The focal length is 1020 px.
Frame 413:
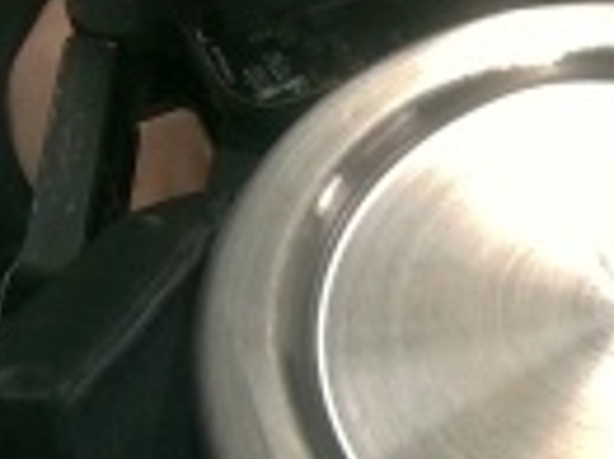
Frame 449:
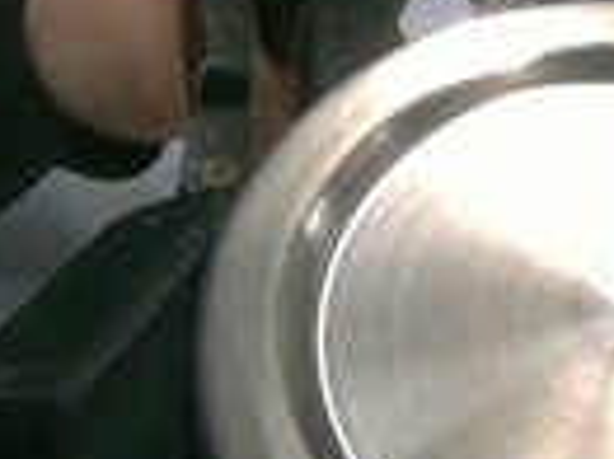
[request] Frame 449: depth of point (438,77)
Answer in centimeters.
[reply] The depth is 8.4cm.
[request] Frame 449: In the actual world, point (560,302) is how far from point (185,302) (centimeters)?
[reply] About 2.9cm.
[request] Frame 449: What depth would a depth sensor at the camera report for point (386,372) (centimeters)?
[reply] It's about 7.4cm away.
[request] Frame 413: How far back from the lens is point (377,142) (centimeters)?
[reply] I'd say 8.3cm.
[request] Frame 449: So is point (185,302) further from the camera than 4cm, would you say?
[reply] Yes
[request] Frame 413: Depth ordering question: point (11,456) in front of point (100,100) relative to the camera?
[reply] Yes
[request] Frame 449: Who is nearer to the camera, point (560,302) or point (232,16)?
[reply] Pretty sure it's point (560,302).
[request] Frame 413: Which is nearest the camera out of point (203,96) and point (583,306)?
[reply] Point (583,306) is closest.
